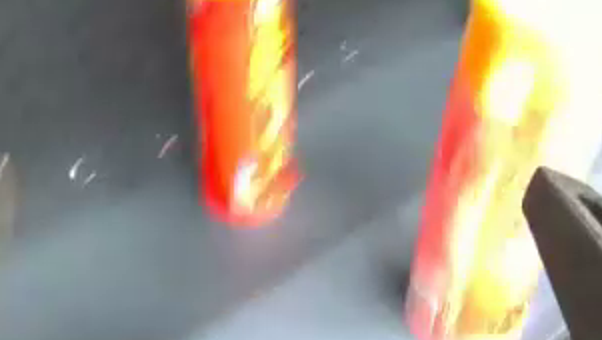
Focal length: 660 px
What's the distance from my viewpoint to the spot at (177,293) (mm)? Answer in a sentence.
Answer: Measured from the camera, the spot at (177,293) is 398 mm away.
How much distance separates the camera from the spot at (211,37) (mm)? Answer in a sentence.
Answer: The photo places the spot at (211,37) at a depth of 383 mm.
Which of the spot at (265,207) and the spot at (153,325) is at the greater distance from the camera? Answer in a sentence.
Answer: Of the spot at (265,207) and the spot at (153,325), the more distant from the viewpoint is the spot at (265,207).
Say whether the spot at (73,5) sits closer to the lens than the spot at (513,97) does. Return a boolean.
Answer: False
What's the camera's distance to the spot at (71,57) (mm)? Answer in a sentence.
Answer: The spot at (71,57) sits 406 mm from the camera.
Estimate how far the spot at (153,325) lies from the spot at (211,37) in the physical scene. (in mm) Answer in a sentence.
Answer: The direct distance between the spot at (211,37) and the spot at (153,325) works out to 172 mm.
